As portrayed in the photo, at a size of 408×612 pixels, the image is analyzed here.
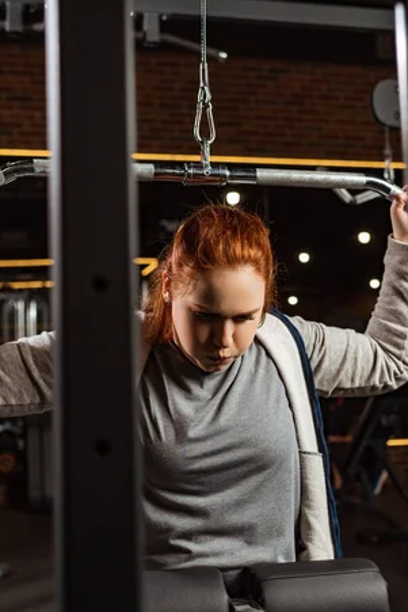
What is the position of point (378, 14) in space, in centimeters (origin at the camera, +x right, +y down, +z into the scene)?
(72, -121, 349)

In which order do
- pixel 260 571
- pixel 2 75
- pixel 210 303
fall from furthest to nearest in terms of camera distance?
pixel 2 75 → pixel 210 303 → pixel 260 571

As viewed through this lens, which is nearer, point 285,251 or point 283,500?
point 283,500

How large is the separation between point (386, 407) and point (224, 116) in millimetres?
2729

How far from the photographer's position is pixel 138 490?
1.54ft

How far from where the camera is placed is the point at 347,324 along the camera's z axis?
5493 millimetres

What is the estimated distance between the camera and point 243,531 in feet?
4.89

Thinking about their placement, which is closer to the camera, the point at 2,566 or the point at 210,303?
the point at 210,303

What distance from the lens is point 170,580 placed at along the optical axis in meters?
1.10

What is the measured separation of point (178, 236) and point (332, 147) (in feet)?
17.5

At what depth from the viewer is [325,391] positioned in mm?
1731

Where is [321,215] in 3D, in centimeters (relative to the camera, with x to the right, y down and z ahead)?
(82, -63, 583)

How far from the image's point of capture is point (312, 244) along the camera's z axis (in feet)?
19.2

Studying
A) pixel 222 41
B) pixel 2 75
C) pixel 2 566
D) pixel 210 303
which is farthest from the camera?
pixel 2 75

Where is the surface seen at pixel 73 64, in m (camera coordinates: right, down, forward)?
(-0.07, -0.14, 0.47)

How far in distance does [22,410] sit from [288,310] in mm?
4320

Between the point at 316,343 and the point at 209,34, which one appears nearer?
the point at 316,343

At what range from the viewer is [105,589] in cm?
46

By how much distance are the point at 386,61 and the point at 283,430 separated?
461 centimetres

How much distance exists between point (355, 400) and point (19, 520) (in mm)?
2333

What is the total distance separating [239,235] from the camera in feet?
5.08

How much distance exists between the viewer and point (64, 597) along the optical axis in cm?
46

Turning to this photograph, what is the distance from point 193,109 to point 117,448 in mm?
6168
